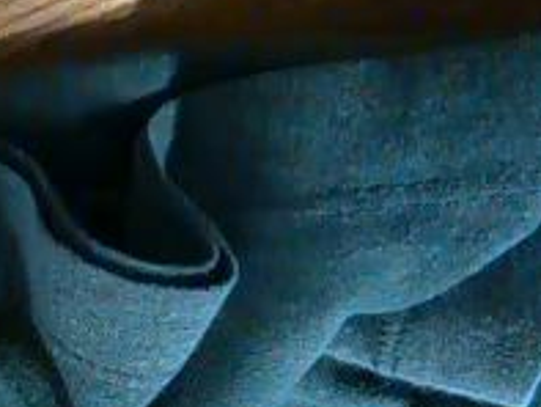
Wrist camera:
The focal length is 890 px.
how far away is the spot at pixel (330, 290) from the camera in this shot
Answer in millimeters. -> approx. 162 mm
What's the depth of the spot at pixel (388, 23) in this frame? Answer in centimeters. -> approx. 16.8 cm
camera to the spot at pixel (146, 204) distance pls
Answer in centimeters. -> approx. 15.7 cm
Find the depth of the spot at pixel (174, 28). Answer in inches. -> approx. 6.2 in
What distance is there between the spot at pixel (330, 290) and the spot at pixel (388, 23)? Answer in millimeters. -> approx. 49 mm
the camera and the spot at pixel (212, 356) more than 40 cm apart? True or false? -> false
